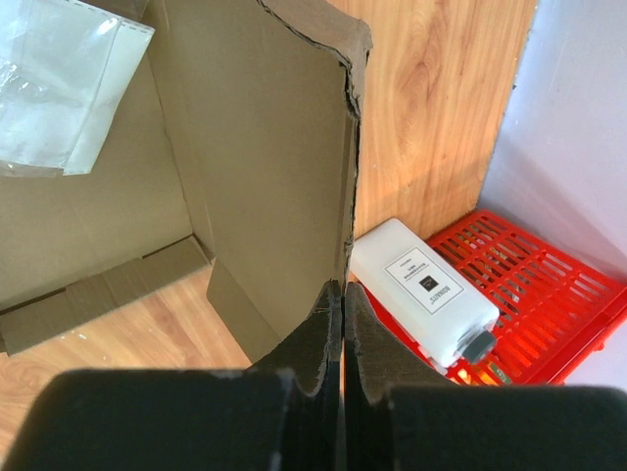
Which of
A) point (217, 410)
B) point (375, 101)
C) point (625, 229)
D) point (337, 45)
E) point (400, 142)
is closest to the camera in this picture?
point (217, 410)

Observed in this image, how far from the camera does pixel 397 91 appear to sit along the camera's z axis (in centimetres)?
36.7

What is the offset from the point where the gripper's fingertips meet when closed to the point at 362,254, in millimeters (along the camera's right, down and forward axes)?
(45, 2, 317)

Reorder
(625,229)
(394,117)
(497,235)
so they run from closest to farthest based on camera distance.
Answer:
(394,117)
(625,229)
(497,235)

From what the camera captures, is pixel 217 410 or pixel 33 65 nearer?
pixel 217 410

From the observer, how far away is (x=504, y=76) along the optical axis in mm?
446

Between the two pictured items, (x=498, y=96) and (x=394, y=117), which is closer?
(x=394, y=117)

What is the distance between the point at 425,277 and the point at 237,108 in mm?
315

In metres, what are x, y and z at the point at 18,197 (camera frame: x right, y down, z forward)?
(-0.159, -0.020, 0.240)

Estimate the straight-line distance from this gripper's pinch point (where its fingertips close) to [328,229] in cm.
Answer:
2.2

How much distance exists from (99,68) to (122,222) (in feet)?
0.358

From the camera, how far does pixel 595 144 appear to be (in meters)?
0.447

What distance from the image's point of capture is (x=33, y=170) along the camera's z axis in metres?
0.232

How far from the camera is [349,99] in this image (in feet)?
0.365

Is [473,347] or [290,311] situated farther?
[473,347]

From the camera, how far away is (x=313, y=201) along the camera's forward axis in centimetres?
15.2

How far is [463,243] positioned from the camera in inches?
22.55

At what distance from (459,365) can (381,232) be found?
16.8cm

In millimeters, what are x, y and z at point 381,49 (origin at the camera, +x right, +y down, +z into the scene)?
(53, -143, 324)

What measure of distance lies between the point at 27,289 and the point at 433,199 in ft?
1.390

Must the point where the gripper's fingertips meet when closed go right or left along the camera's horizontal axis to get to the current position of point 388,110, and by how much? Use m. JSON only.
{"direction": "right", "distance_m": 0.057}

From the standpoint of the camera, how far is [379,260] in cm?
45.6

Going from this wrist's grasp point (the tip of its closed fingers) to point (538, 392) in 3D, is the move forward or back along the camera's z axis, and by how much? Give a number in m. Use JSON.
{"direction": "back", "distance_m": 0.118}

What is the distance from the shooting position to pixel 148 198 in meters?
0.285

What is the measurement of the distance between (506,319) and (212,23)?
0.446 m

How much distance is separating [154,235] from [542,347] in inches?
16.06

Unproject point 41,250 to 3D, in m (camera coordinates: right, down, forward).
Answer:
(-0.162, 0.009, 0.266)
